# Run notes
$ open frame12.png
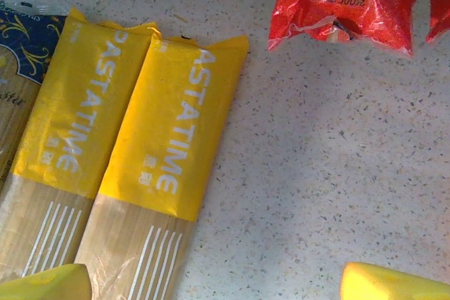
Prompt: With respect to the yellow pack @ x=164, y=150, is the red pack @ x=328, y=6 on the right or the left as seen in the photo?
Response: Right

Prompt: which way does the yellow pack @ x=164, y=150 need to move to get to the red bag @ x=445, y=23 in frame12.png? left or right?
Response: Right

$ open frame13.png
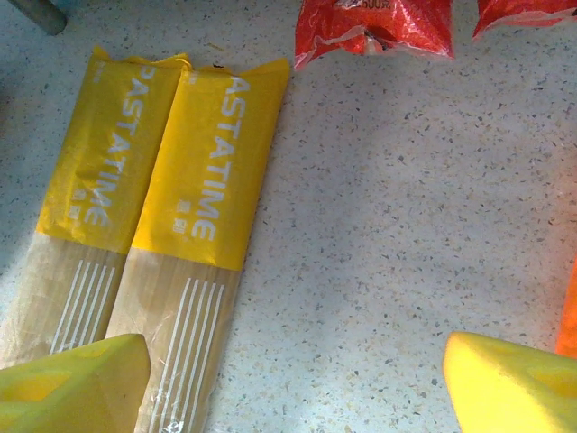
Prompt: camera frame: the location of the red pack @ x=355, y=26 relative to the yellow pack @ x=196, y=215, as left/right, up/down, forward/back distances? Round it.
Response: 4 in to the right, 4 in up, 2 in back

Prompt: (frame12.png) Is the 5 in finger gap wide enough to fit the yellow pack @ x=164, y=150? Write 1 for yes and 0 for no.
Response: 1

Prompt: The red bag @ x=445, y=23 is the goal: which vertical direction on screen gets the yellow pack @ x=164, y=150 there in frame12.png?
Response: Up

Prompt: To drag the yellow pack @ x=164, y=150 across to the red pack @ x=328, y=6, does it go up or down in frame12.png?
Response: Up

